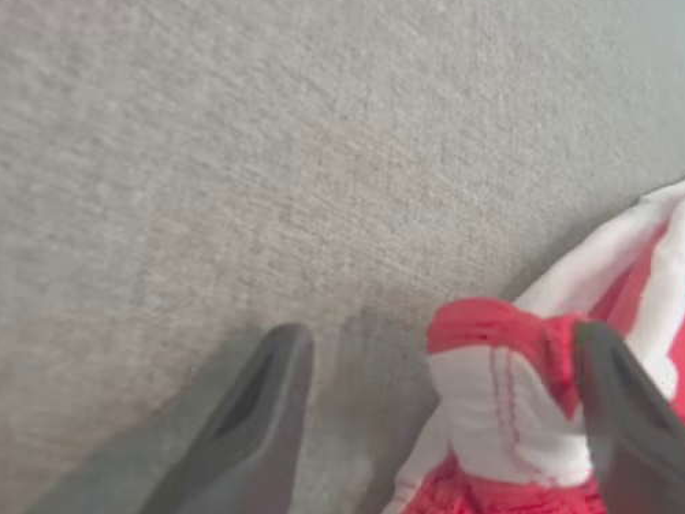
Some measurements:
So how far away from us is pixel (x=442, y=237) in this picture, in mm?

around 179 millimeters

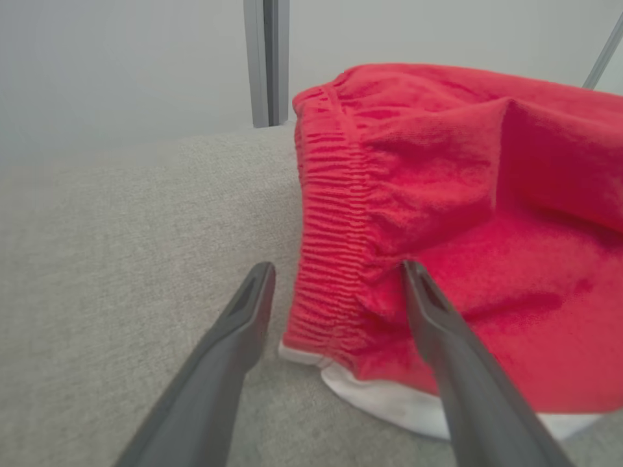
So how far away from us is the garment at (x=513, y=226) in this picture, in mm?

around 127 millimeters

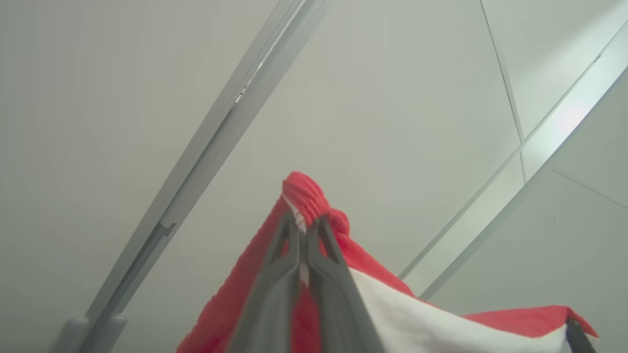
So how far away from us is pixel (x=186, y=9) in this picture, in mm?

around 369 millimeters

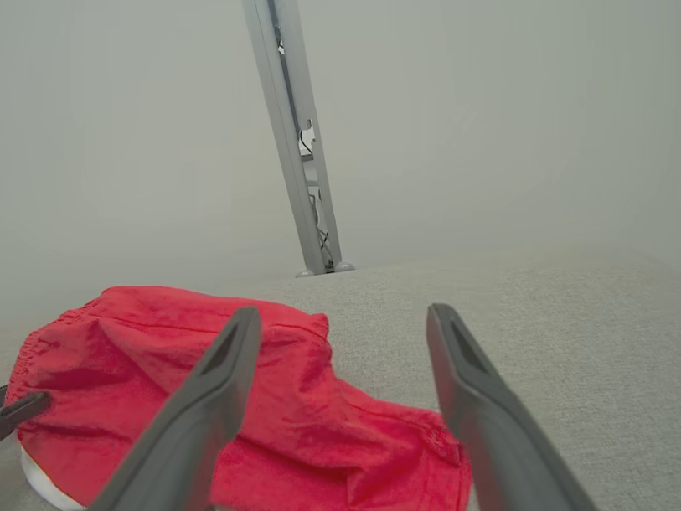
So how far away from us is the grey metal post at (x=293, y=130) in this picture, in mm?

around 682 millimeters

